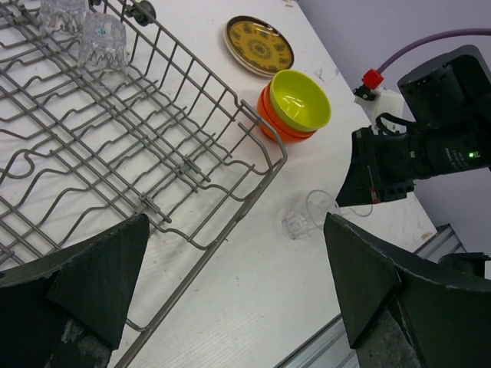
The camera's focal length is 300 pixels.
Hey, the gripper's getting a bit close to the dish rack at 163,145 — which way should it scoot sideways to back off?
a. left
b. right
b
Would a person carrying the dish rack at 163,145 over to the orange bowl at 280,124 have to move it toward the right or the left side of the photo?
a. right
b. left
a
